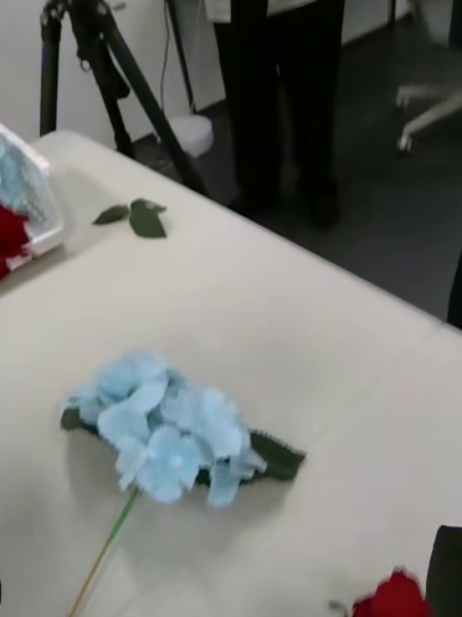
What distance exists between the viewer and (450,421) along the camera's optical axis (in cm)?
41.2

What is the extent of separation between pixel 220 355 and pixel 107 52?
834mm

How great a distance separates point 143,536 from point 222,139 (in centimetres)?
235.5

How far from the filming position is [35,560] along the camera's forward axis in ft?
1.237

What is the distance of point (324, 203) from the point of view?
1806mm

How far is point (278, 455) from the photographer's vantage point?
399 millimetres

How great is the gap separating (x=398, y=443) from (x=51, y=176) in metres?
0.522

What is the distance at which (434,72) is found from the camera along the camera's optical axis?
259.1 centimetres

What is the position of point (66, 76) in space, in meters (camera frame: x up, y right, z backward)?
(1.073, -0.760, -2.189)

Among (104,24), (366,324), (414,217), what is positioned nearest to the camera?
(366,324)

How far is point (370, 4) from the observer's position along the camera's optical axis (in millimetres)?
2884

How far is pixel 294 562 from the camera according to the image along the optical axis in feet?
1.155

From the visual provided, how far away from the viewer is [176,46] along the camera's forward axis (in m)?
2.423

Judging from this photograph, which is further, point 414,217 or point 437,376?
point 414,217

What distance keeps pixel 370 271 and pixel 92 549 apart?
55.08 inches

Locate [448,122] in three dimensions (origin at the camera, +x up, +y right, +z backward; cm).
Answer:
(83.0, 97.1, -221.0)

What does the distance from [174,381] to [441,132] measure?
2181mm

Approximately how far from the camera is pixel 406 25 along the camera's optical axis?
10.292 ft

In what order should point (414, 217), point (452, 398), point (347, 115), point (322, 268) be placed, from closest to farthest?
1. point (452, 398)
2. point (322, 268)
3. point (414, 217)
4. point (347, 115)

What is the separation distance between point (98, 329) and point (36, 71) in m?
2.006

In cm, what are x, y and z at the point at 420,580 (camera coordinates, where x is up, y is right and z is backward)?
(-18.2, 12.6, -33.4)

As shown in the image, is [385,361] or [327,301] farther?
[327,301]

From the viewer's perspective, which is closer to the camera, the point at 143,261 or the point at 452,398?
the point at 452,398
